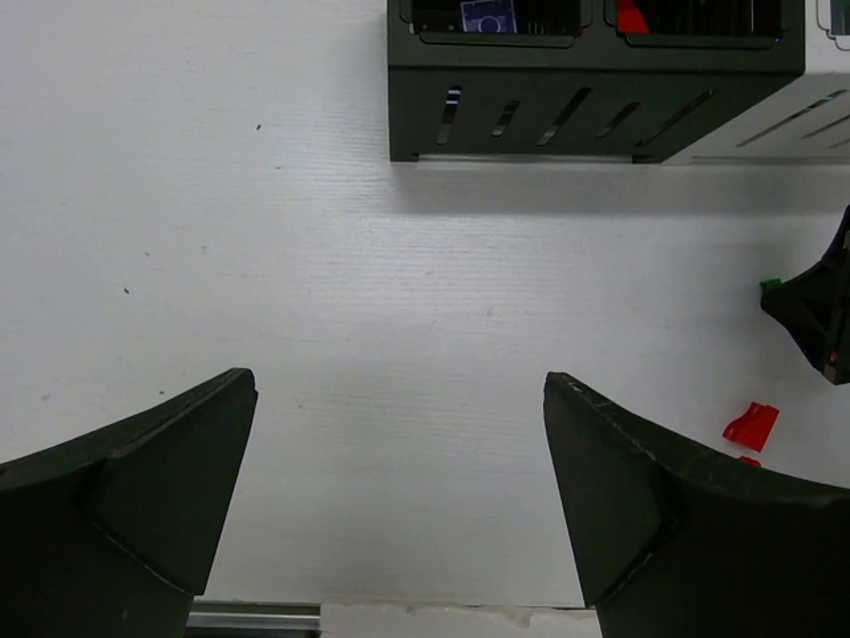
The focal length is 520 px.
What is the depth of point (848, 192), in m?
0.367
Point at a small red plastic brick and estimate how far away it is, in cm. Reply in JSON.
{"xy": [751, 428], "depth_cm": 35.2}
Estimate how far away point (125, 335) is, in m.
0.348
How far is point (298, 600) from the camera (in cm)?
35.1
